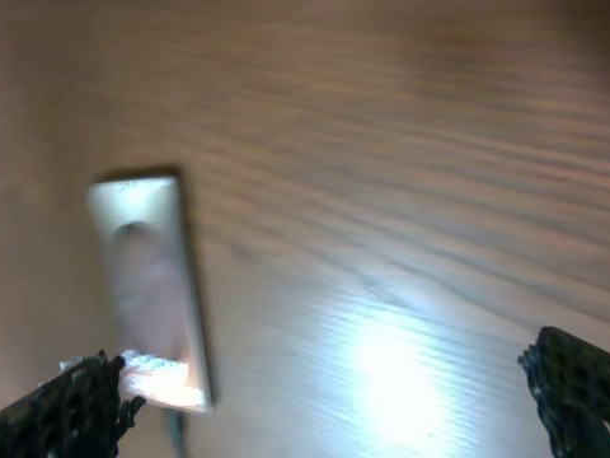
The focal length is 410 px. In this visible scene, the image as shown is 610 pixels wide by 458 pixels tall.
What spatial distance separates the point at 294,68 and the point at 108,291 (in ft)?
0.693

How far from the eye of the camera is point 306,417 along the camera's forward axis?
0.254 m

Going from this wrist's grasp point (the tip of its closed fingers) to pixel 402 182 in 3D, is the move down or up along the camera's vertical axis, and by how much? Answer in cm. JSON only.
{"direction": "up", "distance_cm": 5.7}

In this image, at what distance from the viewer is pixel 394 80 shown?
0.640 ft

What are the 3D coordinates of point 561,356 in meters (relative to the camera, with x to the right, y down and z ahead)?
(0.051, 0.026, 0.082)

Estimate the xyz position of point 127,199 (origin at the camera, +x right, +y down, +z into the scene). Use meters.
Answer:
(-0.118, -0.020, 0.274)

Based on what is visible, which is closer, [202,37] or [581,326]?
[581,326]

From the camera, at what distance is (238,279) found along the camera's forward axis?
0.254m

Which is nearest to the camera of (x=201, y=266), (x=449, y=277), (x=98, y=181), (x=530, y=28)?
(x=530, y=28)

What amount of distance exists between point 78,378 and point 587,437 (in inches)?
3.65

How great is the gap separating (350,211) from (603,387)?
0.152 metres

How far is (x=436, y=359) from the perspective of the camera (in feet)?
0.699

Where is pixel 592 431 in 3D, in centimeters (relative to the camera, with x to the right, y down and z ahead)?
(4.6, 3.2, 6.4)

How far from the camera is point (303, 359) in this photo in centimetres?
24.6

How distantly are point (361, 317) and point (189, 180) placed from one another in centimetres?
13.2

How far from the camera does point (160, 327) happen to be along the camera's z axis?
11.09 inches

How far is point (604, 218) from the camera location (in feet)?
0.562

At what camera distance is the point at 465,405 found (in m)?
0.211

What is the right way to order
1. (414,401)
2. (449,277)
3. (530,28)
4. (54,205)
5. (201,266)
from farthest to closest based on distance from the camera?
1. (54,205)
2. (201,266)
3. (414,401)
4. (449,277)
5. (530,28)

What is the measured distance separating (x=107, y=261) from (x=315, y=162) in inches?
7.02

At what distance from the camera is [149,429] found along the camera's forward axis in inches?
12.41

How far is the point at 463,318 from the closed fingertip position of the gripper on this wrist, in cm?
13.4

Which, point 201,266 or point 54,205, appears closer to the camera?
point 201,266

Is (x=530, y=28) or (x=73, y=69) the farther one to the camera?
(x=73, y=69)

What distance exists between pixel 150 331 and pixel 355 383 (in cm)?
14.6

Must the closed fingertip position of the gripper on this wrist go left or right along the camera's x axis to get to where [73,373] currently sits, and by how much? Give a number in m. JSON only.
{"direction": "left", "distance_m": 0.047}

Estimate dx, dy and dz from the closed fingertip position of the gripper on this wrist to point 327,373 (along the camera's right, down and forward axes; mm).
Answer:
(12, 50, 147)
